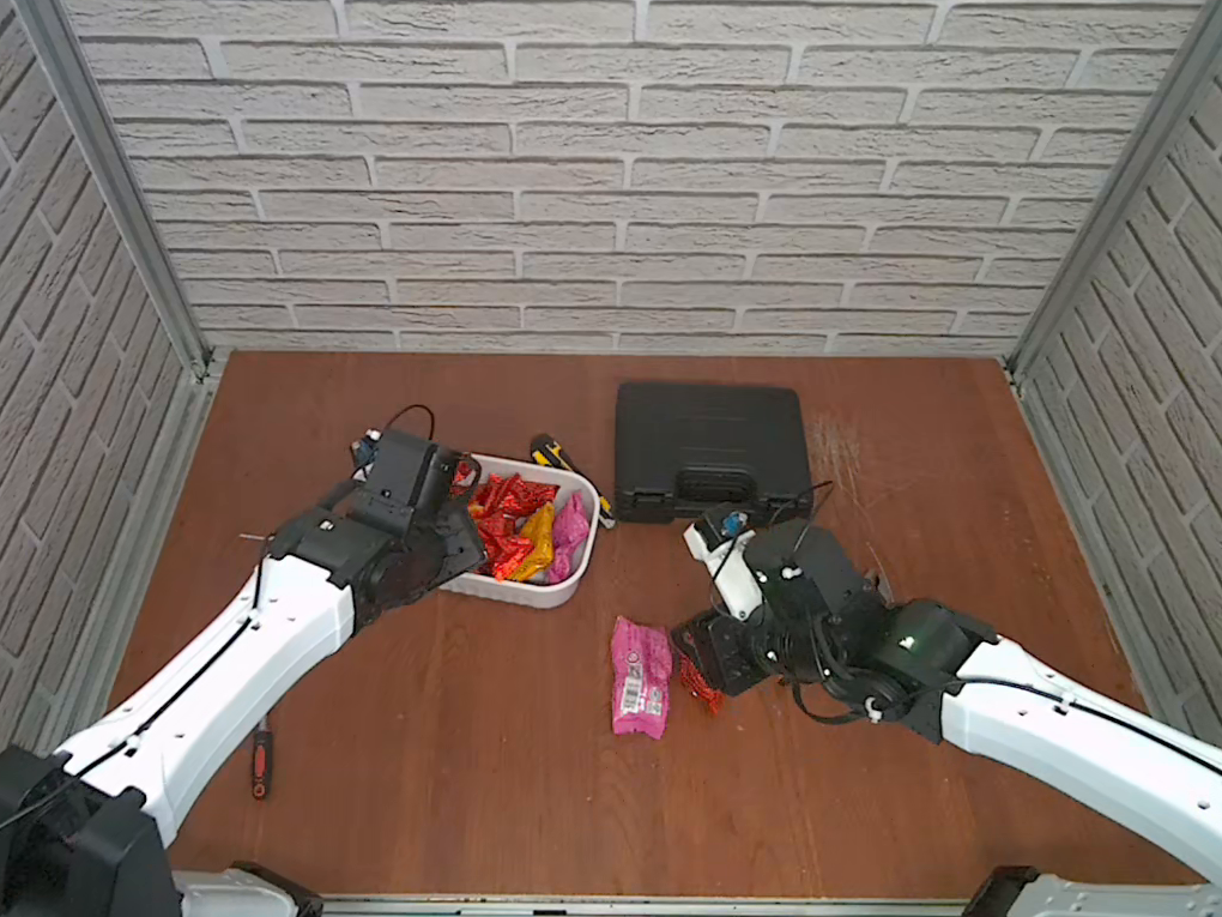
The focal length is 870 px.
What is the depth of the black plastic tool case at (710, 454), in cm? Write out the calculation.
Real size ≈ 23.7 cm
Opposite edges: (613, 454), (806, 454)
Apparent size = 806 - 613 = 193 px
Depth = focal length * real size / apparent size = 870 * 23.7 / 193 = 106.8 cm
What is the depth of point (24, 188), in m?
0.878
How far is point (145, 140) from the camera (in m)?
1.017
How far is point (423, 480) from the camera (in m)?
0.652
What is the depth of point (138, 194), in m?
1.051
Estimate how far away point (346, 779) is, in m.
0.861
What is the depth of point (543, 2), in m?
0.888
